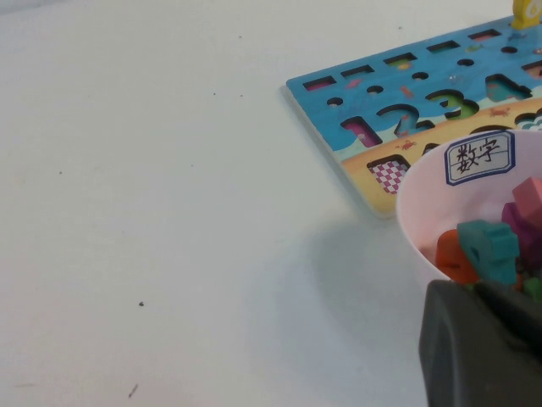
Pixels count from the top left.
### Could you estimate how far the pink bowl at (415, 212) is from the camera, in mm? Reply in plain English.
Measured from the camera, the pink bowl at (415, 212) is 285 millimeters away.

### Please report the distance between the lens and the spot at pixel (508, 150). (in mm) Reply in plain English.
The spot at pixel (508, 150) appears at a camera distance of 295 millimeters.

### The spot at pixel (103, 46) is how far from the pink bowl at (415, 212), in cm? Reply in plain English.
The pink bowl at (415, 212) and the spot at pixel (103, 46) sit about 41.8 centimeters from each other.

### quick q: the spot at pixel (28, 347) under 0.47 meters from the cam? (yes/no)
Yes

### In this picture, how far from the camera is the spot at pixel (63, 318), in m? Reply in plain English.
Seen from the camera, the spot at pixel (63, 318) lies at a depth of 0.308 meters.

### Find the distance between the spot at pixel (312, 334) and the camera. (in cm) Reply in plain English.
The spot at pixel (312, 334) is at a depth of 27.6 centimeters.

